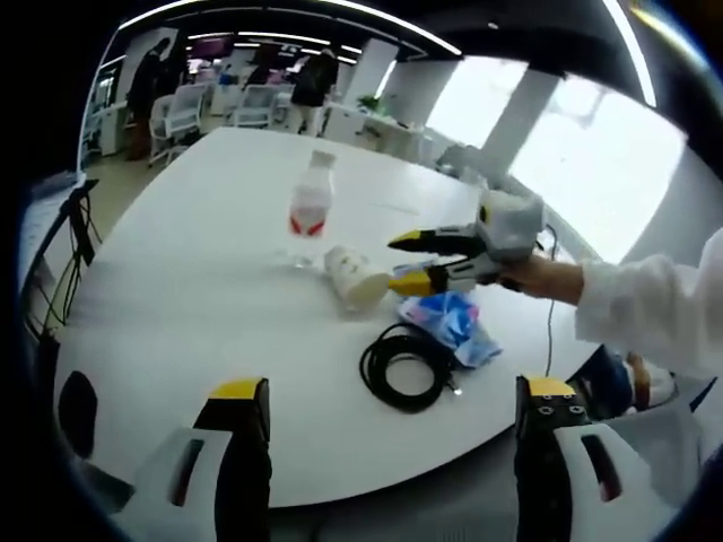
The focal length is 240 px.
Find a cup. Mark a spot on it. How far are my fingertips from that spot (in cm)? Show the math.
Where the fingertips would meet: pixel (379, 371), depth: about 12.4 cm
Cup: pixel (357, 278), depth: about 29.5 cm
Forward = object depth - fingertip depth = 29.5 - 12.4 = 17.1 cm
Right of the fingertips: about -3.0 cm
Down from the fingertips: about -5.1 cm
Straight-line distance = sqrt(forward^2 + right^2 + down^2) = sqrt(17.1^2 + (-3.0)^2 + (-5.1)^2) = 18.1 cm
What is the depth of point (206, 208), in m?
0.354
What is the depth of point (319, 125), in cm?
241.1
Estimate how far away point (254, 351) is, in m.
0.231
